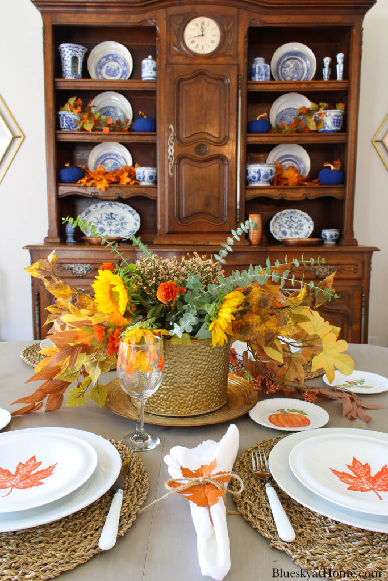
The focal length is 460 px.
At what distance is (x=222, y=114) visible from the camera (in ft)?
8.63

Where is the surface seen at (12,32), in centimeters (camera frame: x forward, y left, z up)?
(293, 115, 164)

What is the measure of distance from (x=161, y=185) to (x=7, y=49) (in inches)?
54.3

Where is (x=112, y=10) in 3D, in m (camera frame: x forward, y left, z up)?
(2.54, 0.45, 1.54)

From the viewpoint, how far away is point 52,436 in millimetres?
676

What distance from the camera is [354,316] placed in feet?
8.75

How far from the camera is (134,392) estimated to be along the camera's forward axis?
0.68 meters

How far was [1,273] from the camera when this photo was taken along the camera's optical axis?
3.12 metres

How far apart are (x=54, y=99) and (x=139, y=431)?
7.99 feet

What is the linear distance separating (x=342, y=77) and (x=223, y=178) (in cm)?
94

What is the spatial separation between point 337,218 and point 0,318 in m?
2.33

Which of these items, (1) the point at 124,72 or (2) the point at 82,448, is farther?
(1) the point at 124,72

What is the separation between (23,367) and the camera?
113 centimetres

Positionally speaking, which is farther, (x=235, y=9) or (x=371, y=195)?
(x=371, y=195)

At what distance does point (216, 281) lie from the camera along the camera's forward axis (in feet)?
2.73

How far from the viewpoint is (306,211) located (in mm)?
3070

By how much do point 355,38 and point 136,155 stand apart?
57.0 inches

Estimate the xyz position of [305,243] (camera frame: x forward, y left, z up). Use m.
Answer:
(2.70, -0.65, 0.28)

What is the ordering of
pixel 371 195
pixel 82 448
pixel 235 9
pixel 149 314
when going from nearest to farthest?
pixel 82 448 → pixel 149 314 → pixel 235 9 → pixel 371 195

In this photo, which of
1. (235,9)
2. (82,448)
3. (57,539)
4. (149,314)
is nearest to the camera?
(57,539)

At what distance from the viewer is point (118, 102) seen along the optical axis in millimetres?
2916

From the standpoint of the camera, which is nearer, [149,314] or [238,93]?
[149,314]

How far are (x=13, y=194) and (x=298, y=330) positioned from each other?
108 inches
